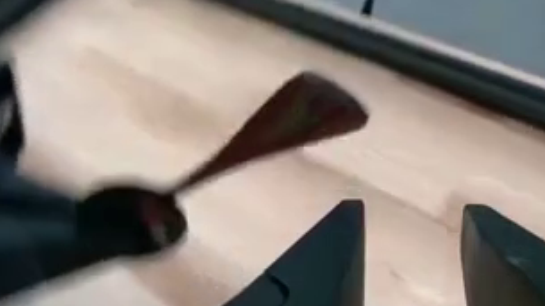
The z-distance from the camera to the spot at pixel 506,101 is 38.2 centimeters.
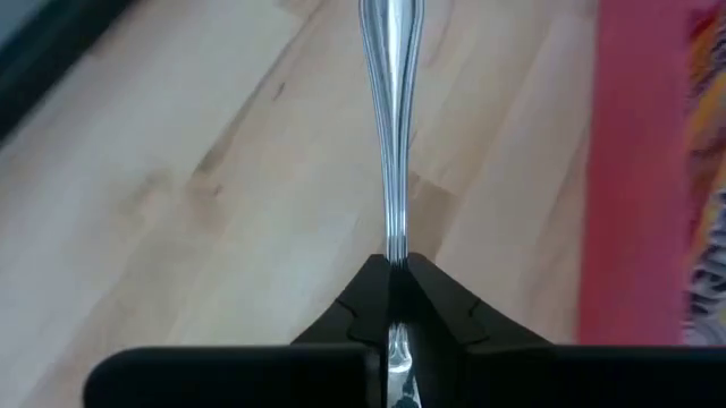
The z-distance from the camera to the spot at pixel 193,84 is 20.7 centimeters.
